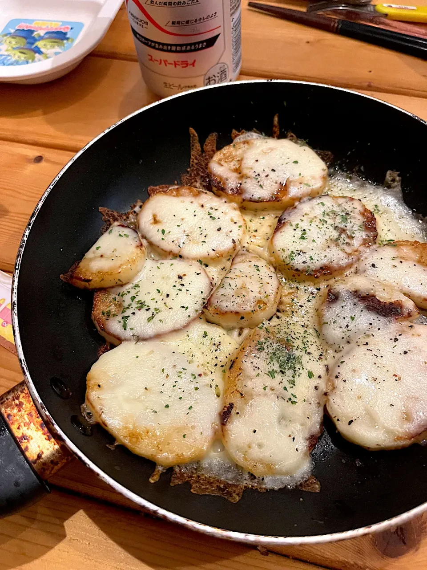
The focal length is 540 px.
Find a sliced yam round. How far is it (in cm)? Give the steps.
Location: (274, 399)
Endpoints: (263, 476), (287, 321)
Apparent size = √((287 - 263)² + (476 - 321)²) = 157 px
Real size ≈ 7.5 cm
Depth = focal length × real size / apparent size = 540 × 7.5 / 157 = 25.8 cm
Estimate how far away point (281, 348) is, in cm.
27.3
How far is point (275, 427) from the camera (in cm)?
25.4
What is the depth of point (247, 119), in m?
0.36
